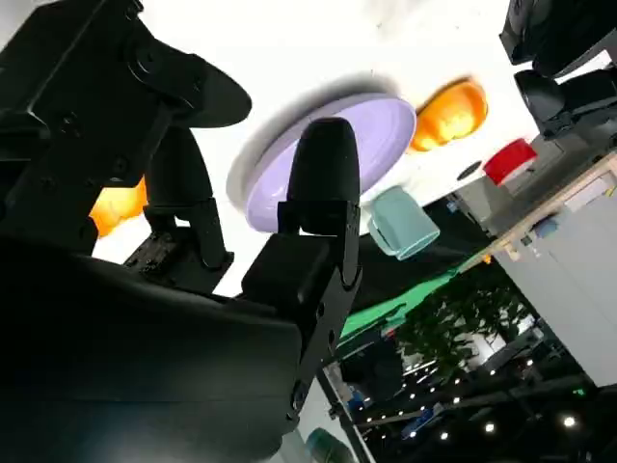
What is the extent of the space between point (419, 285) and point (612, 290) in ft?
5.404

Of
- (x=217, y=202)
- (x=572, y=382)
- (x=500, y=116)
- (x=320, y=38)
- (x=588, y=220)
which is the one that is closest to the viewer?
(x=320, y=38)

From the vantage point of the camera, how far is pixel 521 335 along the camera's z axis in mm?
3945

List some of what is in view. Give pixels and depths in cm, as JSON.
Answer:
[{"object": "plate", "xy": [381, 134], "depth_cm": 39.5}]

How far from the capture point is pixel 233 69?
233mm

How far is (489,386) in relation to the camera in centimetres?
432.4

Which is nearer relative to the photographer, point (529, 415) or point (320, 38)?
point (320, 38)

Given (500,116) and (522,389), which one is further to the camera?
(522,389)

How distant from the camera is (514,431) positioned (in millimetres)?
4195

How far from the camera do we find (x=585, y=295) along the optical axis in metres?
2.163

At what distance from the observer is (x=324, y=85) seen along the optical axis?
0.292m

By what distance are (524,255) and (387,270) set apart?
174.0 centimetres

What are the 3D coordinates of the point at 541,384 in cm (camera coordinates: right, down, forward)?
(252.7, 162.2, 406.4)

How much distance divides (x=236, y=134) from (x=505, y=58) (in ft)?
1.053

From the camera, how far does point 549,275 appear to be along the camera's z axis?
7.492ft

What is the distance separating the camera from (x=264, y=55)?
237 millimetres

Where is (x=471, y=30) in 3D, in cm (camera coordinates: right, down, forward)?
(14.6, -18.4, 33.5)

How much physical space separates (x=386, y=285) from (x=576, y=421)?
4.210 metres
